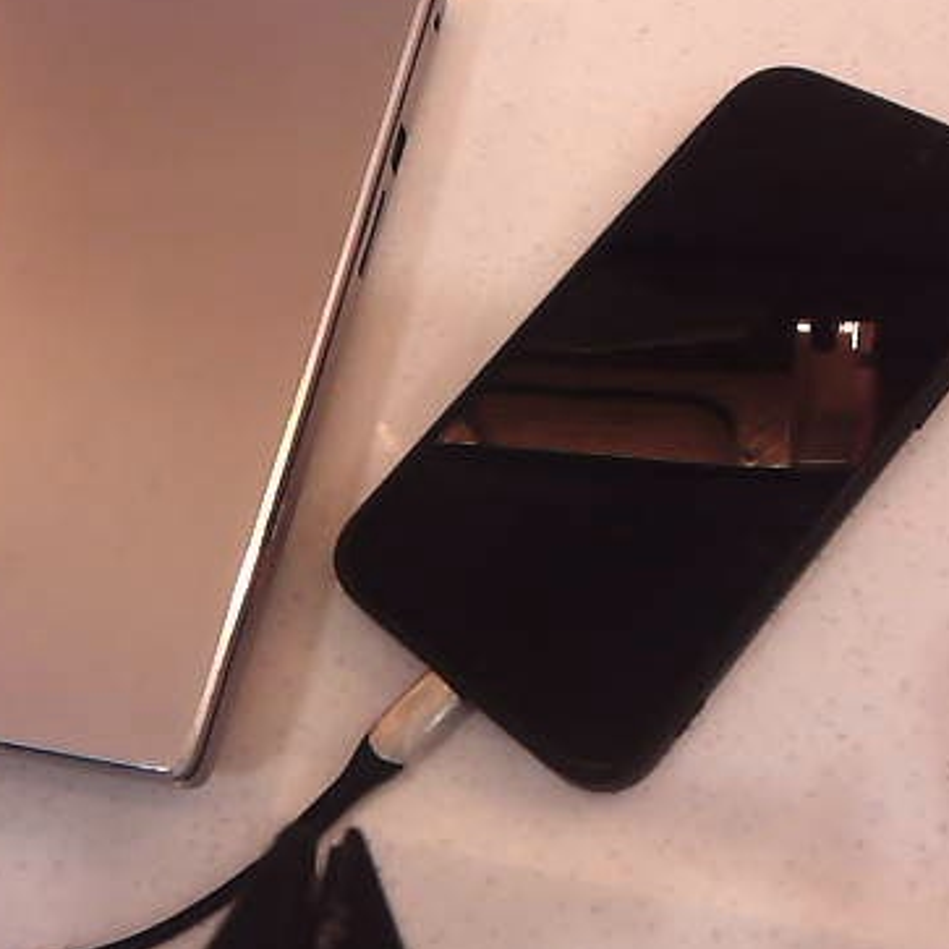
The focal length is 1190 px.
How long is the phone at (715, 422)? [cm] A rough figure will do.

approximately 16 cm

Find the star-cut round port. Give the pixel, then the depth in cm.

not in this picture

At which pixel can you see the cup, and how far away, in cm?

cup not found

